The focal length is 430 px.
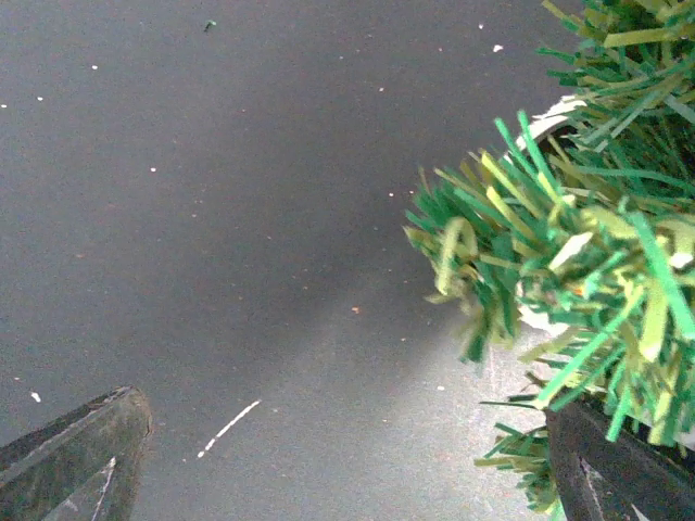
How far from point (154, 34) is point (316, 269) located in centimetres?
17.4

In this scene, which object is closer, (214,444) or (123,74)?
(214,444)

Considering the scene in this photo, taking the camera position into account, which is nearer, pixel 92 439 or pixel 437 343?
pixel 92 439

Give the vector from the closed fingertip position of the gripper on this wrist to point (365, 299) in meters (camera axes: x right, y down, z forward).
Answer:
(0.009, -0.014, 0.140)

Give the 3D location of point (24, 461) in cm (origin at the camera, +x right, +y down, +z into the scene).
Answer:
(-5.0, 3.1, 6.5)

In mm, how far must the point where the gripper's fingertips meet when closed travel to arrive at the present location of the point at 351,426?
139

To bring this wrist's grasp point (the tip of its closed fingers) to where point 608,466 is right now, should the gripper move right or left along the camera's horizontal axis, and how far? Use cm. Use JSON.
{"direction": "right", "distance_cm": 4.1}

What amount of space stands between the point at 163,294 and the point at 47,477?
0.568 feet

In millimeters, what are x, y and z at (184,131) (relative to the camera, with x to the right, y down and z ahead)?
(-95, -77, 246)

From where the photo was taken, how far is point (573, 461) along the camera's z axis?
8.0cm

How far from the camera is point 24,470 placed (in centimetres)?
6.4

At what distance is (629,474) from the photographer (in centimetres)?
6.3

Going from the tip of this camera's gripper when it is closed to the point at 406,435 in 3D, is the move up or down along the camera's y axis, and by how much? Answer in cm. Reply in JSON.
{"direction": "down", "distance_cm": 5.8}

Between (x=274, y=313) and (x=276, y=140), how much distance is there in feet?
0.33

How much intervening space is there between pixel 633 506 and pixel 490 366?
17.4 centimetres

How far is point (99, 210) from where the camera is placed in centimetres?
23.6

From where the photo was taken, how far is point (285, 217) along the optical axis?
9.47 inches

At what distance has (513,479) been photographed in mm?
224

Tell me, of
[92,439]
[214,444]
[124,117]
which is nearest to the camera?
[92,439]

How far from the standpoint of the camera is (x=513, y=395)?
23.0 centimetres

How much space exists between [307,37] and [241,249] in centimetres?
13.7

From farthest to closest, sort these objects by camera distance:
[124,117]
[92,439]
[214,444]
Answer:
1. [124,117]
2. [214,444]
3. [92,439]

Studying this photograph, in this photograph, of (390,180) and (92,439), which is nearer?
(92,439)

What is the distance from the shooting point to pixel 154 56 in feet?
0.83

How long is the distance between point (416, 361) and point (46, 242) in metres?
0.21

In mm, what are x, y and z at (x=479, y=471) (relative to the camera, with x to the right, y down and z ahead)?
(69, 110, 224)

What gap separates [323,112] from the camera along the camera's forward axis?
252 mm
